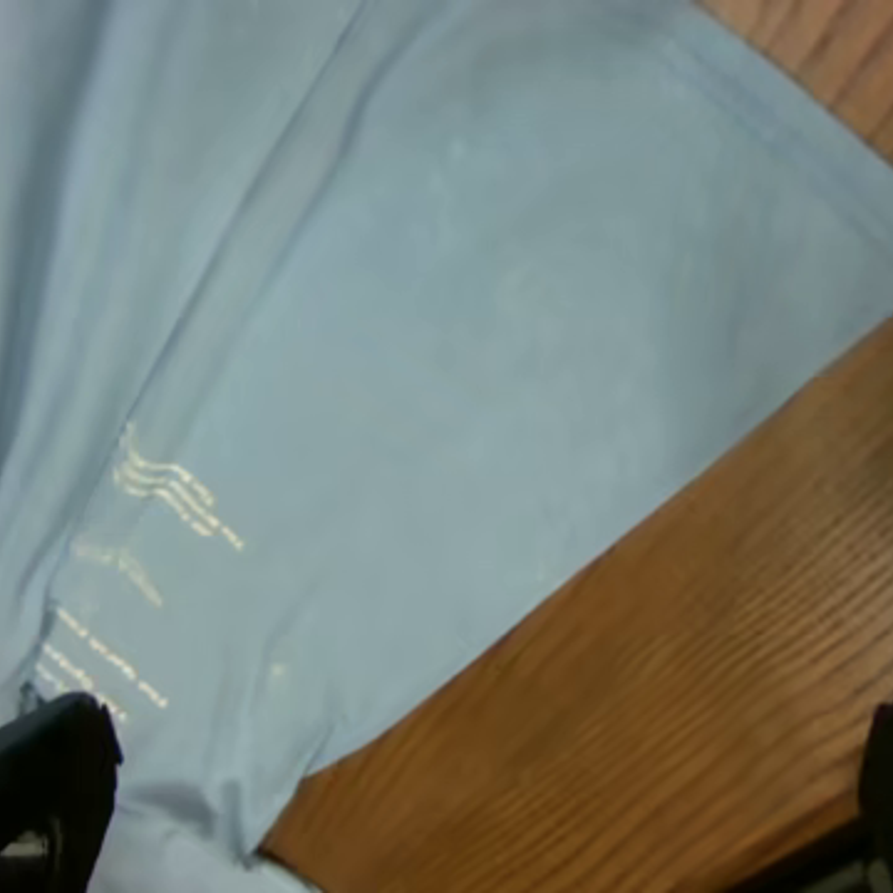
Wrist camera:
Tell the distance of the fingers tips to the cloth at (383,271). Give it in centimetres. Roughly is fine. 20 cm in a straight line.
